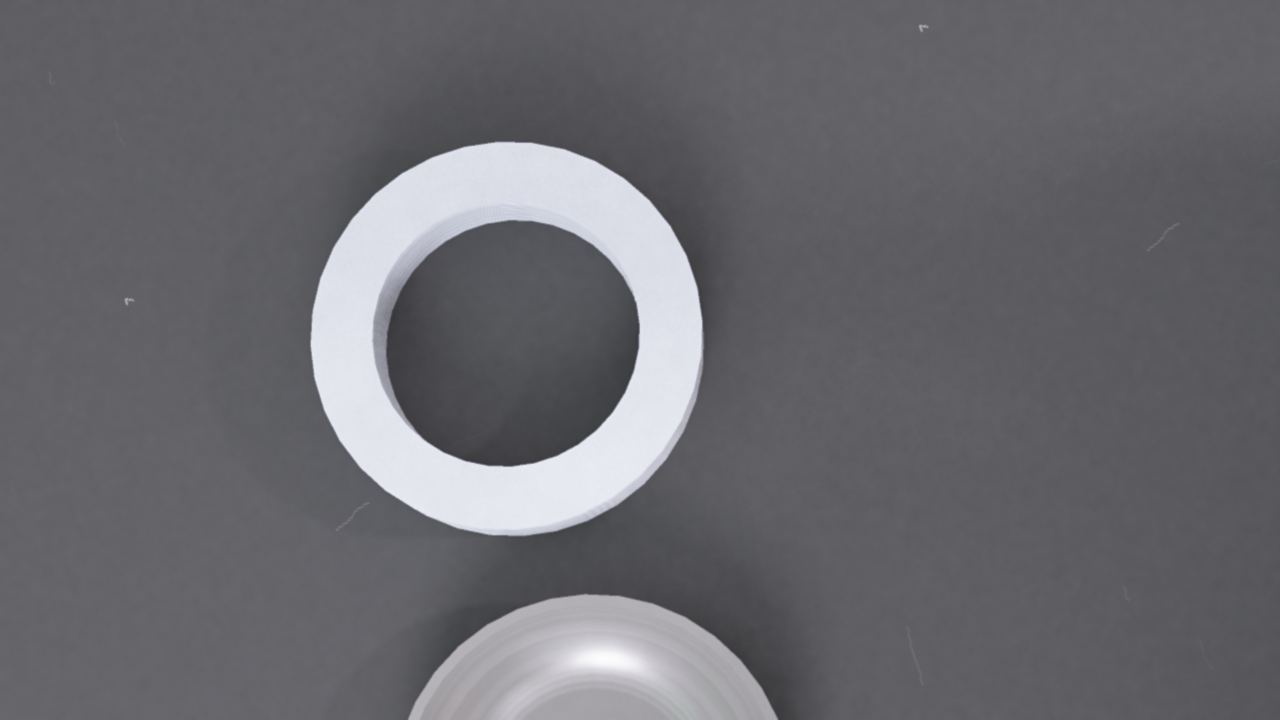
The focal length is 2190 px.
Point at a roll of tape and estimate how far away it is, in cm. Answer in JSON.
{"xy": [444, 214], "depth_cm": 62.5}
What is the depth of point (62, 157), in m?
0.658
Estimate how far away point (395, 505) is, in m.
0.637
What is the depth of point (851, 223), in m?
0.643
